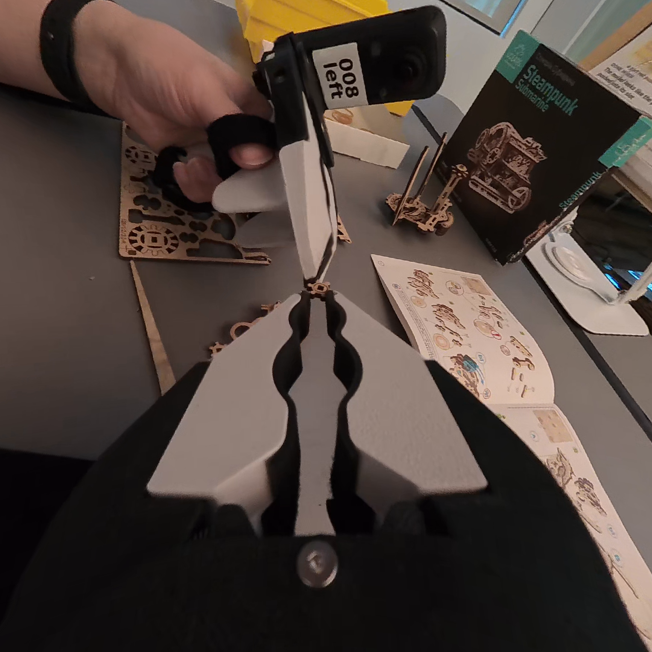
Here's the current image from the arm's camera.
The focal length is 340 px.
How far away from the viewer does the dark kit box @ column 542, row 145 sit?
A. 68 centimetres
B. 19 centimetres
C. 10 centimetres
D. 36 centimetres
D. 36 centimetres

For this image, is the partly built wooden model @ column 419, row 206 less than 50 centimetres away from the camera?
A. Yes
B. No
A. Yes

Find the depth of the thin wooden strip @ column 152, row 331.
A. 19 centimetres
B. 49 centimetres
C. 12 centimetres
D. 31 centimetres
A. 19 centimetres

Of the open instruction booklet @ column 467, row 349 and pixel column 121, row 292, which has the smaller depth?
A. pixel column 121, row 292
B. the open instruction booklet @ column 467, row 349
A. pixel column 121, row 292

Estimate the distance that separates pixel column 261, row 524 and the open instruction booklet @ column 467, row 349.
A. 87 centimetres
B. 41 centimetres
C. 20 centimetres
C. 20 centimetres

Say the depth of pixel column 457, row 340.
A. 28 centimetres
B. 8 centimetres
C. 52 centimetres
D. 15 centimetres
A. 28 centimetres

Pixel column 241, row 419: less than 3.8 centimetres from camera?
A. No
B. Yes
A. No

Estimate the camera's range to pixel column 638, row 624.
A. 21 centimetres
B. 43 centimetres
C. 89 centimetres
A. 21 centimetres

